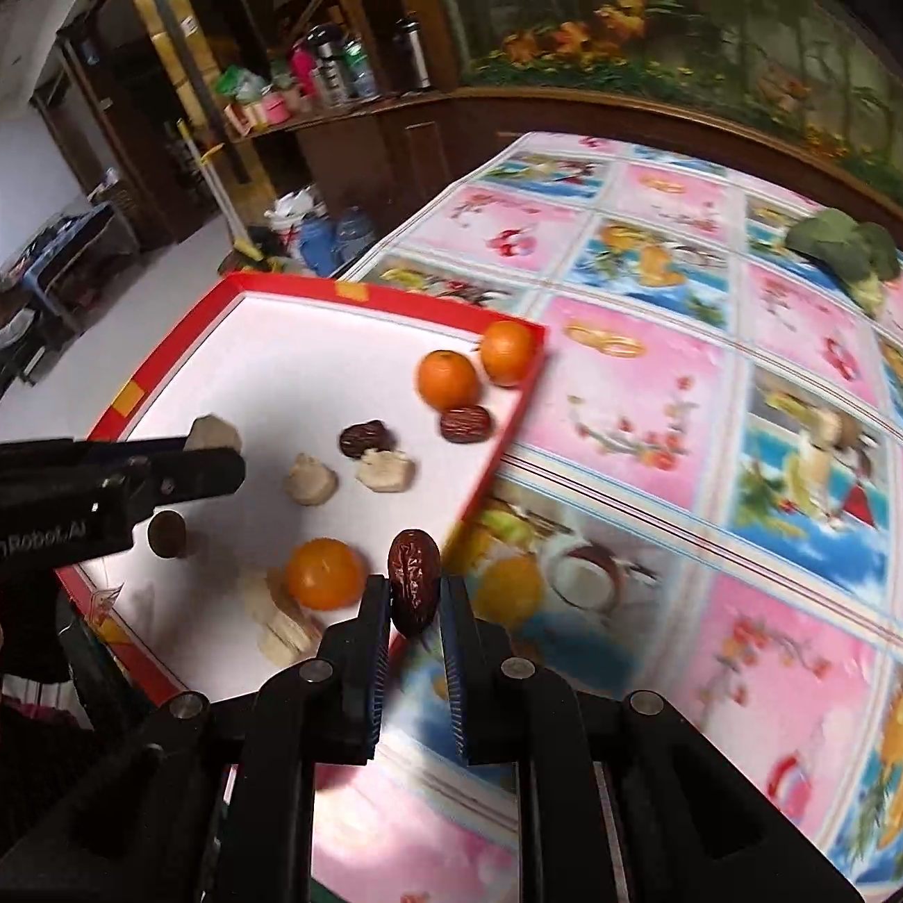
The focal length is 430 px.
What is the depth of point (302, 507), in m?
0.215
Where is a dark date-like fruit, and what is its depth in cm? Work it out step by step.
Location: (413, 553)
Opposite edges: (413, 529), (413, 636)
Size in the image = 636 - 529 = 107 px
True size ≈ 3.3 cm
Distance from the camera = focal length × true size / size in the image = 430 × 3.3 / 107 = 13.3 cm
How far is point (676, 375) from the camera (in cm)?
21.5
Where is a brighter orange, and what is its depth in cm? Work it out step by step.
Location: (324, 572)
Opposite edges: (284, 574), (365, 574)
Size in the image = 365 - 284 = 81 px
True size ≈ 3.5 cm
Distance from the camera = focal length × true size / size in the image = 430 × 3.5 / 81 = 18.6 cm
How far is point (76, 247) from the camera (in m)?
2.103
